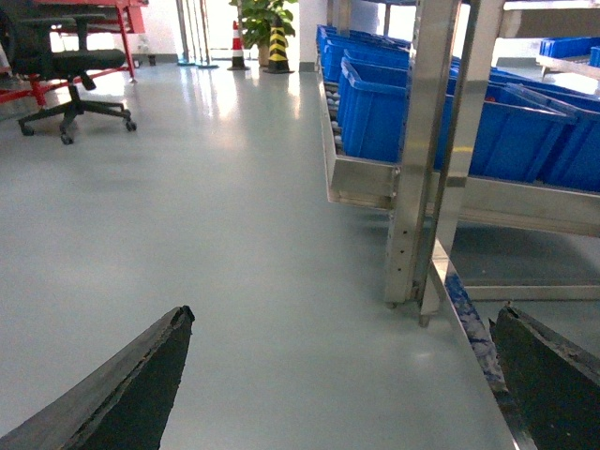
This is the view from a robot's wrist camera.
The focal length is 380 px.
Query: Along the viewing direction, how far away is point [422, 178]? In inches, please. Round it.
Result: Depth: 29 in.
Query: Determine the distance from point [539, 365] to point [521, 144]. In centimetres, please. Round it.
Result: Roughly 87 cm.
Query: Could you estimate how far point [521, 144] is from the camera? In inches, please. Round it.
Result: 32 in, roughly.
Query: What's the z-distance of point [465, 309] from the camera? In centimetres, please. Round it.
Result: It's 63 cm away.
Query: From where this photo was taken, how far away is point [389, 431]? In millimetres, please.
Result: Close to 657 mm.
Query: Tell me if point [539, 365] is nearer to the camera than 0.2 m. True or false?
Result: True
